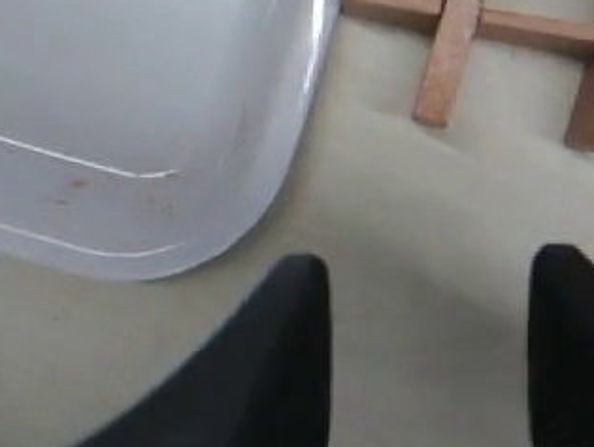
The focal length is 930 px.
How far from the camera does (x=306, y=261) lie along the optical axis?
116mm

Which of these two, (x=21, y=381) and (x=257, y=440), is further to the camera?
(x=21, y=381)

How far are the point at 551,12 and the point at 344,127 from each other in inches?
1.88

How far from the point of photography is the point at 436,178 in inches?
7.25

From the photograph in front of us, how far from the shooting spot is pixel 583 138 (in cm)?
17.1

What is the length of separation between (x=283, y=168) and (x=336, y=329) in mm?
33

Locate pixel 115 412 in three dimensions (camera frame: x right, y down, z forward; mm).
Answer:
(-35, 36, 195)

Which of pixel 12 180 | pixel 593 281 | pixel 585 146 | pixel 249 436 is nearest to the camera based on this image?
pixel 249 436

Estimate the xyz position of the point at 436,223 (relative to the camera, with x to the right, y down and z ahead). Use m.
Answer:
(0.028, 0.000, 0.185)

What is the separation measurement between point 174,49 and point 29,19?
0.029 m

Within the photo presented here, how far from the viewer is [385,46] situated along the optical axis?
0.183m

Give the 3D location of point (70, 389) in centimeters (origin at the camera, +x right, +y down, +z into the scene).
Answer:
(-4.4, 3.2, 19.5)

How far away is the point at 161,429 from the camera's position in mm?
79

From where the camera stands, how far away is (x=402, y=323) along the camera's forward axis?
0.188 m

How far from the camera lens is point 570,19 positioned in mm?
178

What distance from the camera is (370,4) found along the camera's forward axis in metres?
0.174

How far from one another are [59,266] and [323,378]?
0.087 meters

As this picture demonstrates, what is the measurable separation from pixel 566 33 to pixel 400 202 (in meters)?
0.047

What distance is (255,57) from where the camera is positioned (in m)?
0.185

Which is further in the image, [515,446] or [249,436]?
[515,446]

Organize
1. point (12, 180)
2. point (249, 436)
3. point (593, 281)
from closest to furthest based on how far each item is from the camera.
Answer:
point (249, 436)
point (593, 281)
point (12, 180)

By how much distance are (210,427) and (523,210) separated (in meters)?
0.118

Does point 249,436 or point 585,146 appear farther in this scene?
point 585,146
